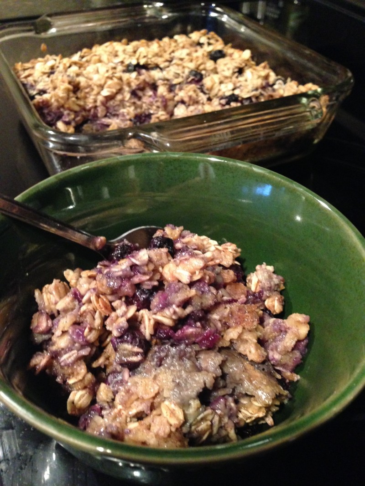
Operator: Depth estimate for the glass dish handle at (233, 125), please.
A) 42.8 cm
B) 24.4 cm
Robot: A
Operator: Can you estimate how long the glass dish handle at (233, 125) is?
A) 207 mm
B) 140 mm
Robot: B
